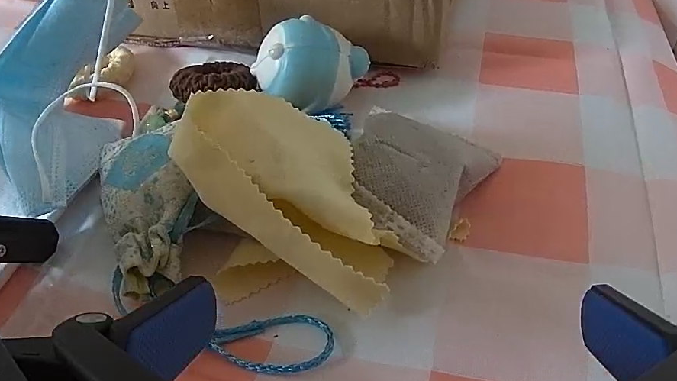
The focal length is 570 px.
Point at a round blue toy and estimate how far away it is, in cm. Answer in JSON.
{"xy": [307, 62], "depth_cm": 24.8}
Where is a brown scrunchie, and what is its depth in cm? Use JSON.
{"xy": [210, 76], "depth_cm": 25.0}
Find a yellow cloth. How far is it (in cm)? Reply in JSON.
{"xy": [273, 169], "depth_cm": 18.4}
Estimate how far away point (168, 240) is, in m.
0.190
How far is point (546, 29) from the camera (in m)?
0.344
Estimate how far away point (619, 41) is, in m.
0.343
